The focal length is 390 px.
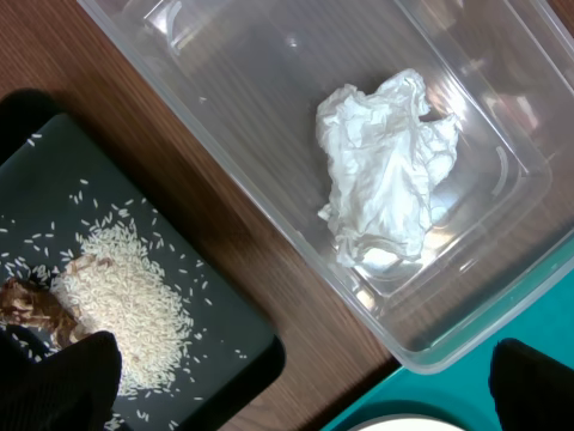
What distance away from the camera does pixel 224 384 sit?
327 mm

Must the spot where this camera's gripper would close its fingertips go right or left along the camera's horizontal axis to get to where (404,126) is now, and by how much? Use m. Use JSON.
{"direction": "right", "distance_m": 0.075}

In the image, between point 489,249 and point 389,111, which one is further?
point 489,249

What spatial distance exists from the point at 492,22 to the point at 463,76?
0.205ft

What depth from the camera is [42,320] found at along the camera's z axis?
0.297m

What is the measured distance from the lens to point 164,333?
1.048ft

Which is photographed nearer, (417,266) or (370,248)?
(370,248)

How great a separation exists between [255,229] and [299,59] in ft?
0.451

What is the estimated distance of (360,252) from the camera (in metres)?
0.265

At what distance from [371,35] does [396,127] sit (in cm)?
9.2

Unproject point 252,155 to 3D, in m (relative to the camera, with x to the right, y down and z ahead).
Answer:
(-0.026, -0.047, 0.308)

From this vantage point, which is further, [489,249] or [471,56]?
[489,249]

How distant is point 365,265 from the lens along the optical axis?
1.021 ft

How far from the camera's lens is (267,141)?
1.007 feet

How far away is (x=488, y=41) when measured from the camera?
254 mm

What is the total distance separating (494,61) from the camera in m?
0.264

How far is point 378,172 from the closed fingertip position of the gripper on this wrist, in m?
0.187

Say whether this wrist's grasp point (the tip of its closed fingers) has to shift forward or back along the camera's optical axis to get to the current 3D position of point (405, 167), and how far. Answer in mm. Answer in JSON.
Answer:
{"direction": "forward", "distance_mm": 166}

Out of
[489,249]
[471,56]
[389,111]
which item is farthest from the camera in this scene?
[489,249]

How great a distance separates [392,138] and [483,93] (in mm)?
103

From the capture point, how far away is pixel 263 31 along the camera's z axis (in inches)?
11.74

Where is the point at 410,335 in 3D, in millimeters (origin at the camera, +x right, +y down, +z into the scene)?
(105, 102, 324)

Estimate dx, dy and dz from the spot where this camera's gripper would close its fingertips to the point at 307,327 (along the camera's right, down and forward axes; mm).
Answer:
(14, 60, 229)

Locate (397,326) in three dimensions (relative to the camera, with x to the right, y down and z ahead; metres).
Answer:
(0.094, 0.093, 0.323)

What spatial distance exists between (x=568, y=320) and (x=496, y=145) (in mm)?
165

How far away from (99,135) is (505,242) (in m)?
0.339

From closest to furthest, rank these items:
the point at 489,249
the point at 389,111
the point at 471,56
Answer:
the point at 389,111 < the point at 471,56 < the point at 489,249
